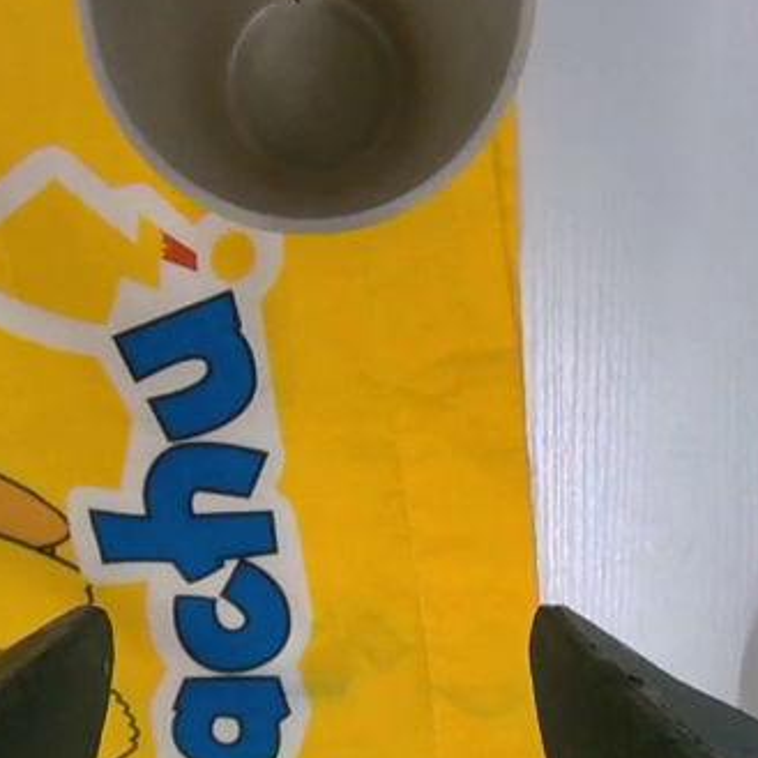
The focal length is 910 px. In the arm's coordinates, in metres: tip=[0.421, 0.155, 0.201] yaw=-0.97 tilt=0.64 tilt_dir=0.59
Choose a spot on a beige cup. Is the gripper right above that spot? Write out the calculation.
Beige cup: at (307, 81)
Spot straight below the gripper: (321, 435)
Gap right in the image ≈ -0.005 m
Gap up in the image ≈ 0.115 m
Image right, in the arm's axes = (cos(yaw), sin(yaw)) = (cos(-0.97), sin(-0.97)) = (0.565, -0.825)
Image up, in the arm's axes = (-sin(yaw), cos(yaw)) = (0.825, 0.565)
Move = gap right × image right + gap up × image up = -0.005 × (0.565, -0.825) + 0.115 × (0.825, 0.565) = (0.092, 0.069) m
Target = tip + move = (0.421, 0.155) + (0.092, 0.069) = (0.513, 0.224) m
Distance to move = √(0.092² + 0.069²) = 0.115 m
Lined up (within 0.02 m)? 0.115 ≥ 0.02, so no
